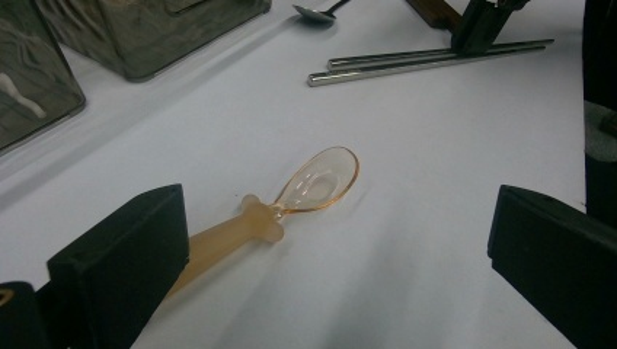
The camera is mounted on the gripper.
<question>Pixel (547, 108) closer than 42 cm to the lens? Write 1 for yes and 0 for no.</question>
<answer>1</answer>
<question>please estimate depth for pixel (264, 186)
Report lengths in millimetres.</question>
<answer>165 mm.</answer>
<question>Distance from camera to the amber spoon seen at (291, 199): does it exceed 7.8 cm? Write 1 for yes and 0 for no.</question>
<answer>1</answer>
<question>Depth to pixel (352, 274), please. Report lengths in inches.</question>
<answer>5.6 in.</answer>
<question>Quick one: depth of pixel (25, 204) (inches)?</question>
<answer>5.7 in.</answer>
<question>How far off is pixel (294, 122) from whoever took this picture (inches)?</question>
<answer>7.8 in.</answer>
